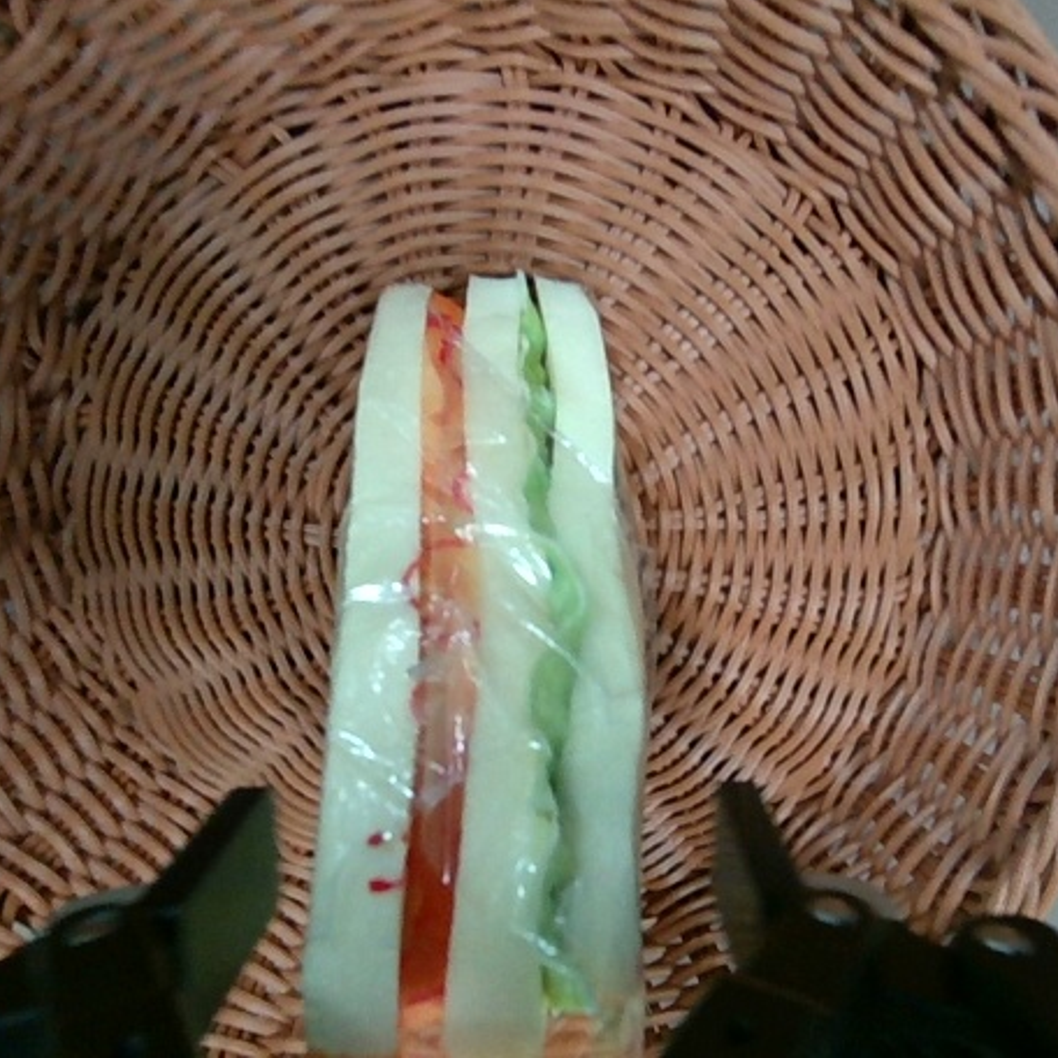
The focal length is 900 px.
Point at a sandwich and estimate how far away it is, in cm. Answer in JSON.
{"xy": [474, 931], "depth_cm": 11.9}
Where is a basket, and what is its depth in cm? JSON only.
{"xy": [836, 198], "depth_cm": 20.2}
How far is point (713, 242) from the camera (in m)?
0.207
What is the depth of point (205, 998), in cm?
12.0
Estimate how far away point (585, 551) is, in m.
0.157
